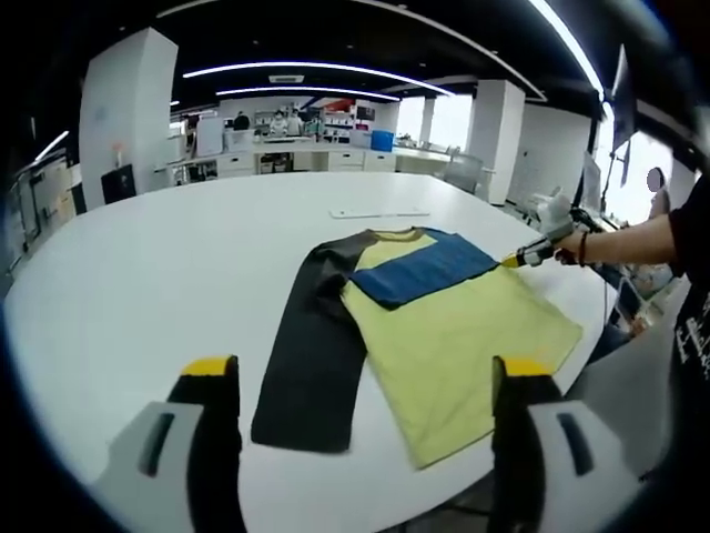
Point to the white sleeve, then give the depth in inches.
Not in the image.
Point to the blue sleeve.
[427, 270]
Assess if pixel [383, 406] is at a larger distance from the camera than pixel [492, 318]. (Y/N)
N.
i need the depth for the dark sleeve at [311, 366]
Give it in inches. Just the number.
8.7
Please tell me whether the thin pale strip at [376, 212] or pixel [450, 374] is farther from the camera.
thin pale strip at [376, 212]
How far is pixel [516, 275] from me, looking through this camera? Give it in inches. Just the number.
16.6
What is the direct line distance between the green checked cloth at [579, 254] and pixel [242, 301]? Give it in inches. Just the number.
No green checked cloth visible.
